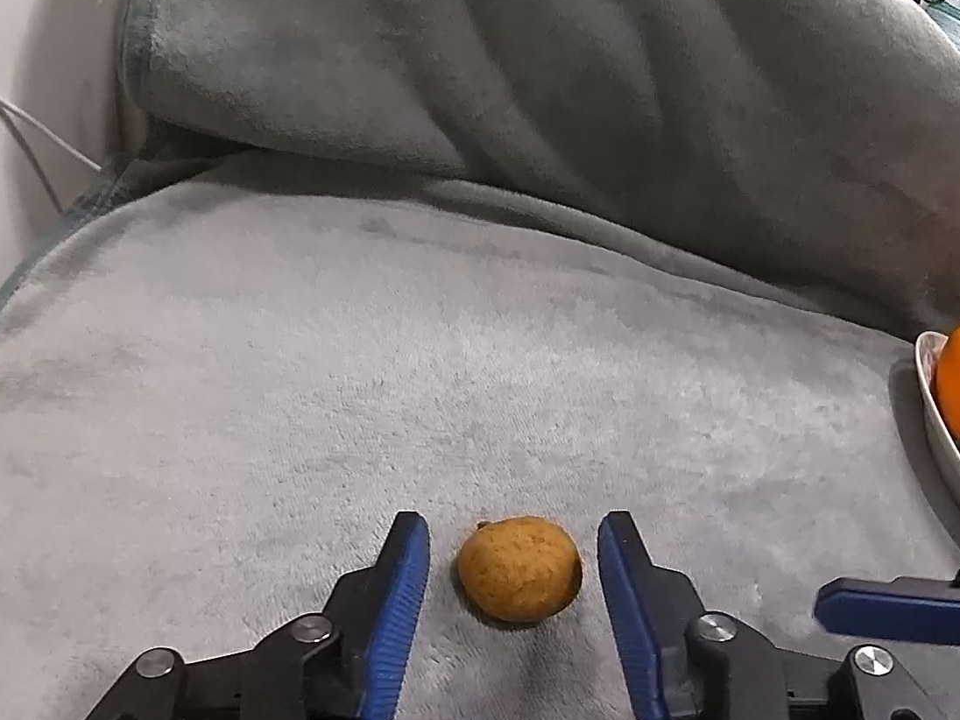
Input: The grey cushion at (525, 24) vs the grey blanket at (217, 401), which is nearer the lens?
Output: The grey blanket
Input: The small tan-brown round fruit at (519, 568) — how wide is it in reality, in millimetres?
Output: 30 mm
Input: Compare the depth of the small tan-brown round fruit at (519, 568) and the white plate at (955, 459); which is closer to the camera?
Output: The small tan-brown round fruit
